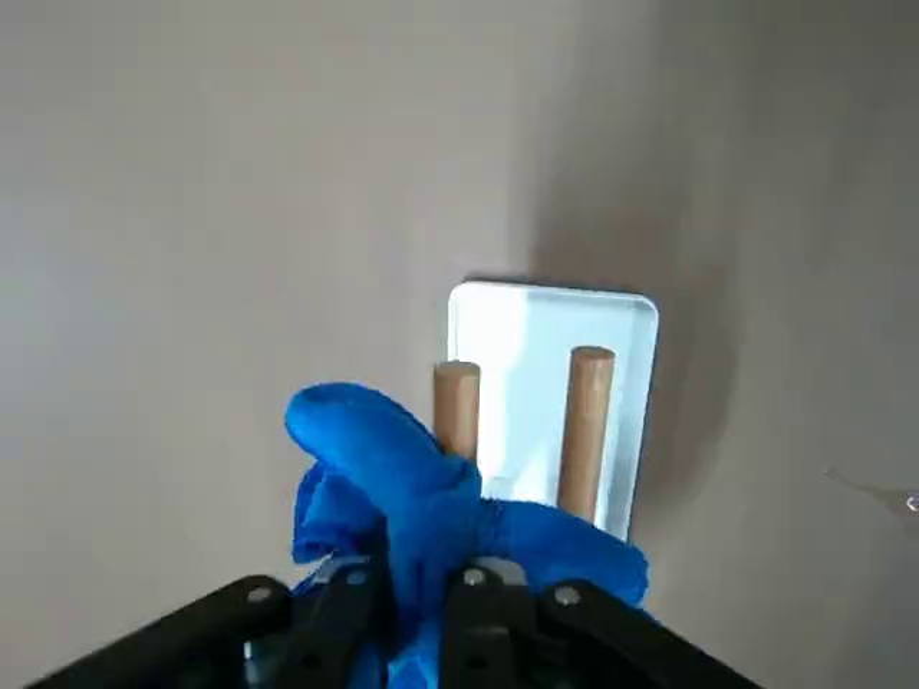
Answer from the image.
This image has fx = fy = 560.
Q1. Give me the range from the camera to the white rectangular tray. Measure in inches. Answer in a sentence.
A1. From the lens, the white rectangular tray is about 11.4 inches away.

